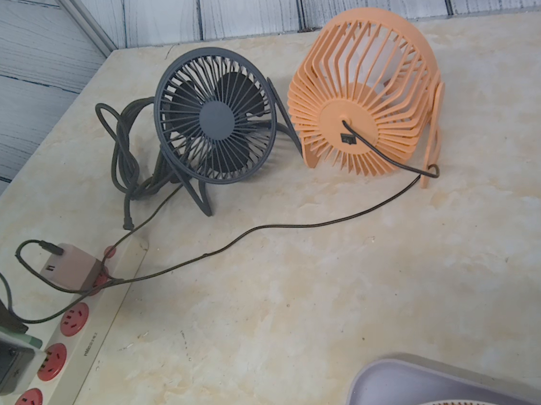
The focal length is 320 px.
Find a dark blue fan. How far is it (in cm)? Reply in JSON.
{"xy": [215, 117], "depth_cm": 35.1}
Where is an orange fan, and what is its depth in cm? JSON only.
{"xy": [365, 93], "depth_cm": 29.6}
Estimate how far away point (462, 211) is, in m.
0.306
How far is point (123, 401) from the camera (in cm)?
33.0
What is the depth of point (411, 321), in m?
0.278
